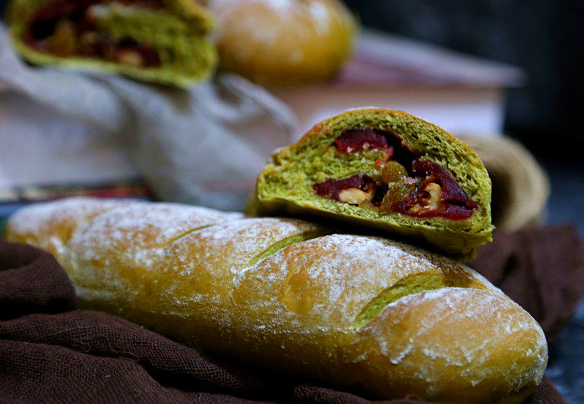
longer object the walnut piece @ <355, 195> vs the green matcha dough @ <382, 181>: The green matcha dough
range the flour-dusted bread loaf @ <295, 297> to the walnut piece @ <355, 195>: 4.8cm
